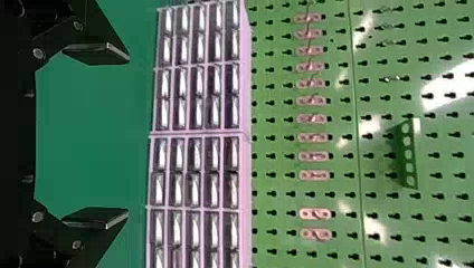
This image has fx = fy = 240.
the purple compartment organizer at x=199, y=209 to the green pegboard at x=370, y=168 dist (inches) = 17.0
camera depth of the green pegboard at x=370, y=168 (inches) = 23.7
